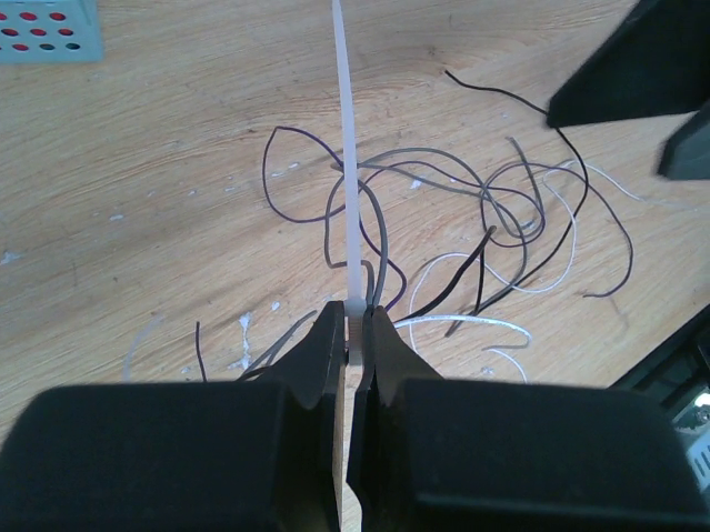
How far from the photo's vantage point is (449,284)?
365 mm

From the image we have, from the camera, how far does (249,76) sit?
0.342m

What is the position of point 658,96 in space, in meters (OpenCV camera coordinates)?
(0.138, -0.077, 0.196)

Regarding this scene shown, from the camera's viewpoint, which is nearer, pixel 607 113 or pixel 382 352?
pixel 382 352

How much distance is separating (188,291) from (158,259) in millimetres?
30

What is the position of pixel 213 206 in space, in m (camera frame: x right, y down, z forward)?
(-0.103, -0.044, 0.317)

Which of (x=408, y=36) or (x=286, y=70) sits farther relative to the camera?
(x=408, y=36)

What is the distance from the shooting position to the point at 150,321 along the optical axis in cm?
29.1

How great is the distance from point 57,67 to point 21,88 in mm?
27

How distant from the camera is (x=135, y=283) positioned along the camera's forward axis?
292mm

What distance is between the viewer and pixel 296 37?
360 mm

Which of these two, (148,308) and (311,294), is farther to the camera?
(311,294)

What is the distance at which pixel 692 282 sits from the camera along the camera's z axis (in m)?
0.452

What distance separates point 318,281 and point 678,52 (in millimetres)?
245

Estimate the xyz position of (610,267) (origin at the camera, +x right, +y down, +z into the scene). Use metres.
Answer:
(0.250, 0.001, 0.422)

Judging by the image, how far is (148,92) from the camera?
0.316 metres

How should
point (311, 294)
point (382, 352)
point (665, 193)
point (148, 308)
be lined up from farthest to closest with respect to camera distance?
point (665, 193), point (311, 294), point (148, 308), point (382, 352)

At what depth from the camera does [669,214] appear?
458mm

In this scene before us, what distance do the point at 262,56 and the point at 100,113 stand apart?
13.0 centimetres

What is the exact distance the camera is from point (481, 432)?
0.032 metres

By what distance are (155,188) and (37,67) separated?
112 mm

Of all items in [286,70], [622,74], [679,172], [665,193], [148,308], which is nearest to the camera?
[679,172]

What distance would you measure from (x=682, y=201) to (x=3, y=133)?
0.615 m
